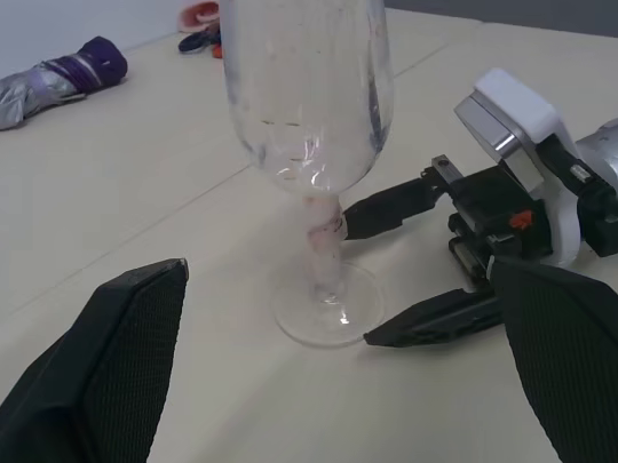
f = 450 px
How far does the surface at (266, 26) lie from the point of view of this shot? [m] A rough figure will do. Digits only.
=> 0.15
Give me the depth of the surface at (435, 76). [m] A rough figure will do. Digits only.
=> 0.51
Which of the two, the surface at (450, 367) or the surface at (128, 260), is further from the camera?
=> surface at (128, 260)
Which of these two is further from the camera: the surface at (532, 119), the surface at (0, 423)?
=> surface at (532, 119)
